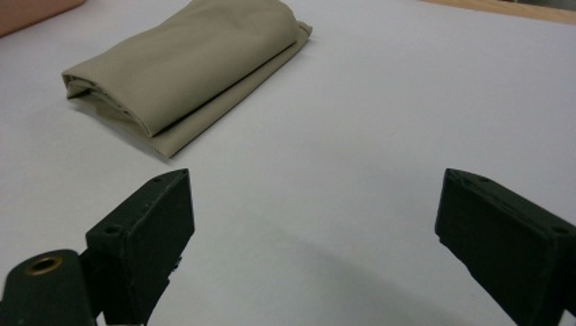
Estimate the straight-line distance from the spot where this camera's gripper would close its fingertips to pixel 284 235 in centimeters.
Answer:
5.1

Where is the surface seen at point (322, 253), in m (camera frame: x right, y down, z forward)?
(0.017, 0.044, 0.144)

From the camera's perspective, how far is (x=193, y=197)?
17.0 cm

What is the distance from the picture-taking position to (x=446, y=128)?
0.196m

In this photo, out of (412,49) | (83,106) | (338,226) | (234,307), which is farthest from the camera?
(412,49)

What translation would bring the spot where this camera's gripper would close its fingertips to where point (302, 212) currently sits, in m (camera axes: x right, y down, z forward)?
(-0.001, 0.020, 0.047)

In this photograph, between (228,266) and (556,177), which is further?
(556,177)

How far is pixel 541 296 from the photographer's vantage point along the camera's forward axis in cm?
6.3

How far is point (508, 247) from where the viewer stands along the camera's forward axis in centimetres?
6.9

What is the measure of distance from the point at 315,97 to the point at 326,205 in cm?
9.7

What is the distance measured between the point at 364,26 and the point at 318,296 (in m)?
0.264

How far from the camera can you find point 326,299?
13.0cm

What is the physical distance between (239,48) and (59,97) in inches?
6.22

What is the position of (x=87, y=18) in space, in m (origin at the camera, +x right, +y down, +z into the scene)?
(-0.235, -0.170, 0.345)

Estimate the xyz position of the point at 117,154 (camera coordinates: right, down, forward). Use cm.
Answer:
(-11.4, -0.6, 19.6)

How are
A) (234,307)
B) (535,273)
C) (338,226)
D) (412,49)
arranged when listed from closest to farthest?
(535,273) < (234,307) < (338,226) < (412,49)

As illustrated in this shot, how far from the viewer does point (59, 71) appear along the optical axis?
0.271m

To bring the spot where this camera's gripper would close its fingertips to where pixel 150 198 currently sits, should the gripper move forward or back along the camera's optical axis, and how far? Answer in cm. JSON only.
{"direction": "back", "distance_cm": 3.9}

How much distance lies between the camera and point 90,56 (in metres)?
0.286

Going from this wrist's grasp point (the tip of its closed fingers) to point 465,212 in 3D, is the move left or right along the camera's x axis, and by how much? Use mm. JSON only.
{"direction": "right", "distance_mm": 40}

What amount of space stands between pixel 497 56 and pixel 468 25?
59 mm

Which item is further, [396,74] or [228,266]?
[396,74]

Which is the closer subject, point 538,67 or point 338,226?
point 338,226

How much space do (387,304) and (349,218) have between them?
45mm

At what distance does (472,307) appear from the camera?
0.124m

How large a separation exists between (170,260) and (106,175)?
0.442ft

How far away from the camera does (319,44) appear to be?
0.277 meters
